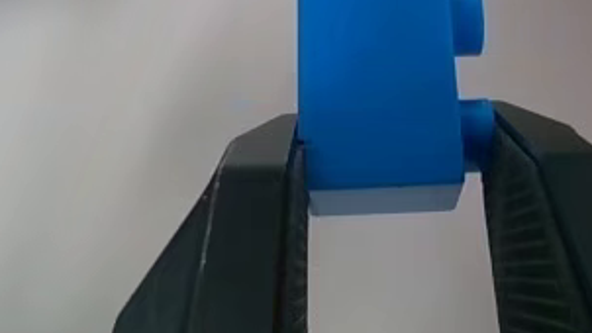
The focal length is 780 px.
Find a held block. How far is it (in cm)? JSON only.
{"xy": [377, 69], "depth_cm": 9.3}
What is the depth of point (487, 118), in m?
0.09
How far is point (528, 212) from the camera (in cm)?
7.6
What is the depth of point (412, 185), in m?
0.09
